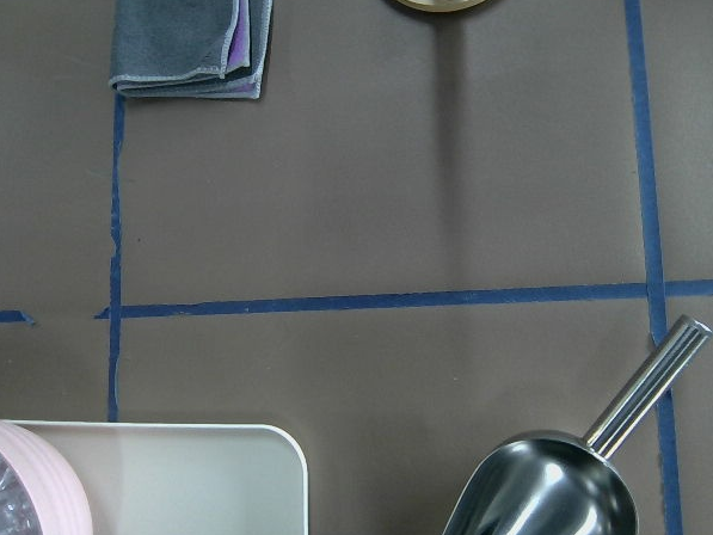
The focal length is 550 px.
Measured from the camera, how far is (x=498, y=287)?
15.26 inches

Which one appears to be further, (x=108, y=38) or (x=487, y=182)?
(x=108, y=38)

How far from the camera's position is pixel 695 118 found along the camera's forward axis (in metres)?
0.37

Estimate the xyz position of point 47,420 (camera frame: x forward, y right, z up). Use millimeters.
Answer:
(446, -250, -124)

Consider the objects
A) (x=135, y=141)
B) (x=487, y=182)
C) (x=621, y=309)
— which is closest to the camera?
(x=621, y=309)

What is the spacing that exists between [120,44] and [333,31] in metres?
0.18

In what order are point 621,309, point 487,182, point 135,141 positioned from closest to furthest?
point 621,309 < point 487,182 < point 135,141

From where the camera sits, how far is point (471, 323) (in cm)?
38.9

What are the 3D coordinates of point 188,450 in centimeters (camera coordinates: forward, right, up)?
(42.1, -12.8, -14.0)

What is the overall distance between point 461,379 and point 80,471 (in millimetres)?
309

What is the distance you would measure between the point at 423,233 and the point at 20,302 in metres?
0.34

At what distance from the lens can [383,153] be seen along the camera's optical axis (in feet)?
1.36

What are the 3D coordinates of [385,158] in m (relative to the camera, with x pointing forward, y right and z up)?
(0.414, 0.021, 0.082)

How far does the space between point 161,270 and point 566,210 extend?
0.31 metres

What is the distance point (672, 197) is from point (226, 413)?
1.160 ft

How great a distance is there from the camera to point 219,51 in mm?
431

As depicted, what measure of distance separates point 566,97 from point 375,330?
8.44 inches

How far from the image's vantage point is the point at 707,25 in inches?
14.77

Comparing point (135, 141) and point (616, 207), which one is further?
point (135, 141)

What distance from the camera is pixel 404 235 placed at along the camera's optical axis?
40.5 centimetres

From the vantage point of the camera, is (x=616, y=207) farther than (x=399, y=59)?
No

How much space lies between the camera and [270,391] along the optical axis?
1.364 ft

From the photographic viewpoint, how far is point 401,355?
0.40 metres
